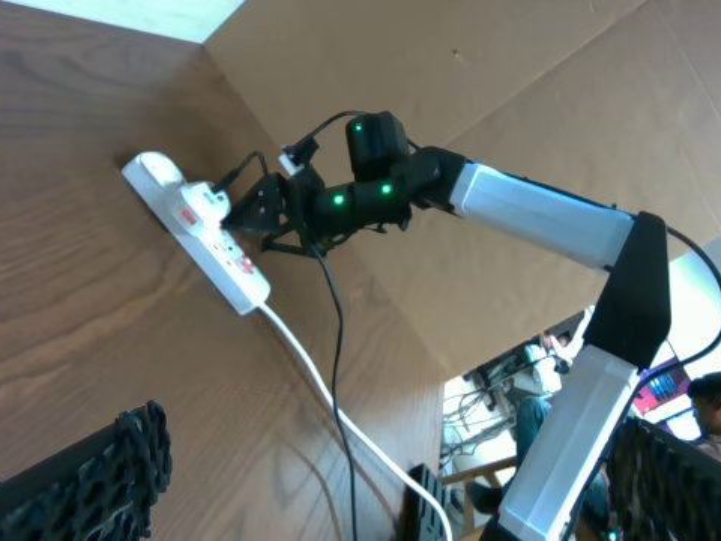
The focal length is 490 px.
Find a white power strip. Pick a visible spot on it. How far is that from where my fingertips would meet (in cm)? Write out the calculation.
Where the fingertips would meet: at (386, 444), depth: about 9.5 cm
White power strip: at (152, 173), depth: about 51.9 cm
Forward = object depth - fingertip depth = 51.9 - 9.5 = 42.4 cm
Right of the fingertips: about -25.4 cm
Down from the fingertips: about -13.8 cm
Straight-line distance = sqrt(forward^2 + right^2 + down^2) = sqrt(42.4^2 + (-25.4)^2 + (-13.8)^2) = 51.3 cm
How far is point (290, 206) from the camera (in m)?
0.57
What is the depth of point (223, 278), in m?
0.55
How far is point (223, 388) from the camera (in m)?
0.48
